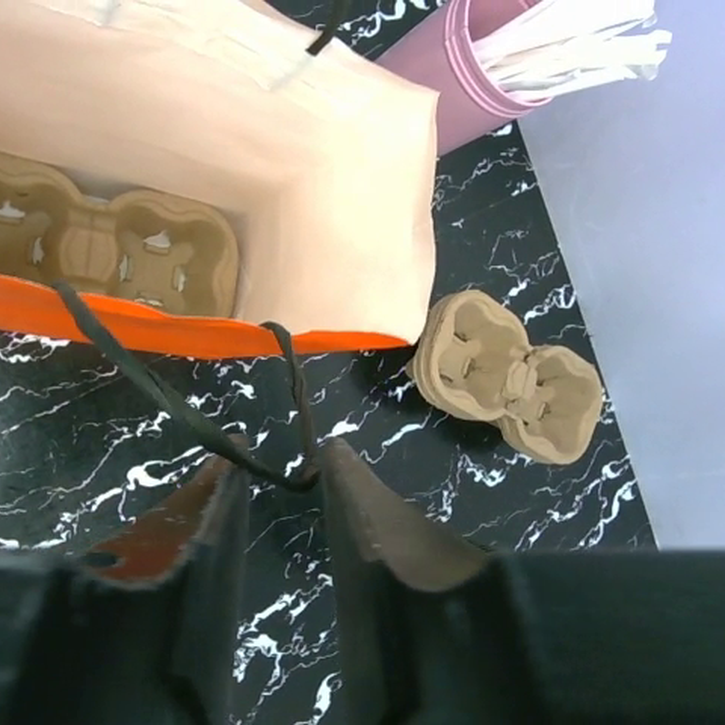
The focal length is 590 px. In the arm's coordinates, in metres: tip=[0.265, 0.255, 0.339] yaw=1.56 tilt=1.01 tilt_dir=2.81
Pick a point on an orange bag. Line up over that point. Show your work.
Orange bag: pixel (192, 98)
Where the gripper would land: (91, 418)
Error right in the picture: about 0.016 m
Error up in the picture: about 0.158 m
Picture right, in the arm's axes = (cos(yaw), sin(yaw)) = (cos(1.56), sin(1.56)) = (0.011, 1.000)
Picture up, in the arm's axes = (-sin(yaw), cos(yaw)) = (-1.000, 0.011)
Move = error right * picture right + error up * picture up = 0.016 * (0.011, 1.000) + 0.158 * (-1.000, 0.011) = (-0.158, 0.018) m
New position = tip + move = (0.265, 0.255) + (-0.158, 0.018) = (0.107, 0.273) m
Distance to move = sqrt((-0.158)^2 + 0.018^2) = 0.159 m
Lined up to begin with (within 0.02 m)? 0.159 >= 0.02, so no
